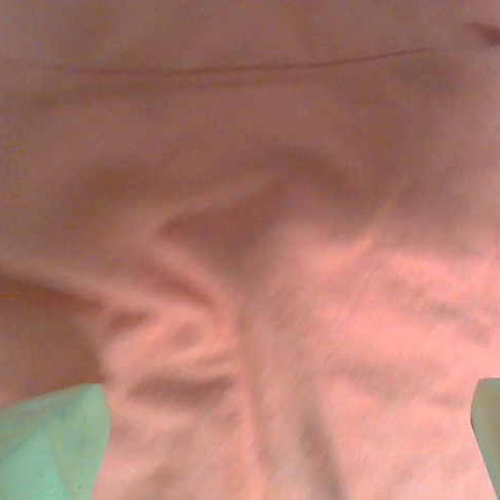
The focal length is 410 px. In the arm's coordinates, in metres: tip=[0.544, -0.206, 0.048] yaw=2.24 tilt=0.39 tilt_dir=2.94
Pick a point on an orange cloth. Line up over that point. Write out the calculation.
Orange cloth: pixel (290, 247)
Going straight down, the gripper lands at: (266, 357)
Gap right in the picture ≈ 0.007 m
Gap up in the picture ≈ 0.031 m
Picture right, in the arm's axes = (cos(yaw), sin(yaw)) = (cos(2.24), sin(2.24)) = (-0.620, 0.784)
Picture up, in the arm's axes = (-sin(yaw), cos(yaw)) = (-0.784, -0.620)
Move = gap right * picture right + gap up * picture up = 0.007 * (-0.620, 0.784) + 0.031 * (-0.784, -0.620) = (-0.029, -0.014) m
Target = tip + move = (0.544, -0.206) + (-0.029, -0.014) = (0.515, -0.220) m
Distance to move = sqrt((-0.029)^2 + (-0.014)^2) = 0.032 m
Lined up already (within 0.02 m)? 0.032 >= 0.02, so no
